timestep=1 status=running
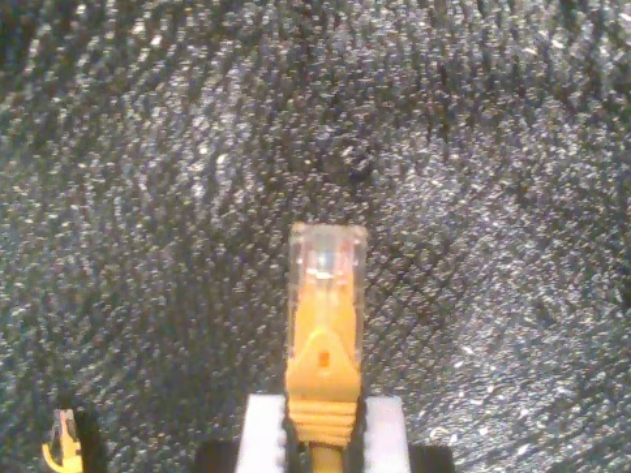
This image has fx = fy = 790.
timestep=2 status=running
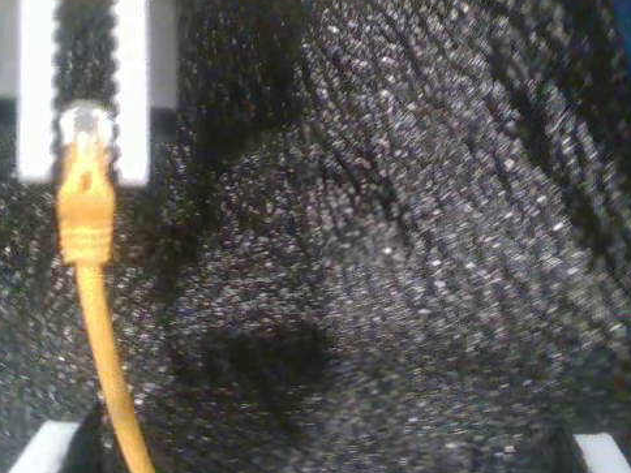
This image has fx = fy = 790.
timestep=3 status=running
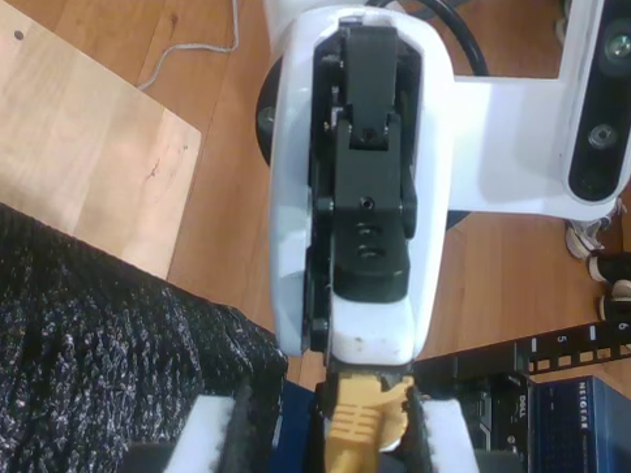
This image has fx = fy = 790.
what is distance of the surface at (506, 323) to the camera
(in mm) 2485
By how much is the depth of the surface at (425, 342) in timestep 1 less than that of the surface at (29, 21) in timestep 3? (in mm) 300
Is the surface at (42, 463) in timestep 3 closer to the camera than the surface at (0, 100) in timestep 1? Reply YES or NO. NO.
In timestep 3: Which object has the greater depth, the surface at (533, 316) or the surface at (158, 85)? surface at (533, 316)
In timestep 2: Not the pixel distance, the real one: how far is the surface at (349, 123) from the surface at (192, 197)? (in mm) 100
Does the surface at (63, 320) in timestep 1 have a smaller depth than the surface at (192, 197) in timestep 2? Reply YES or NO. YES.
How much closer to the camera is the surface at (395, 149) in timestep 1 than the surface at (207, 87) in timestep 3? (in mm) 1592
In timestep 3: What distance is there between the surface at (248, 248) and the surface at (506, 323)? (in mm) 989
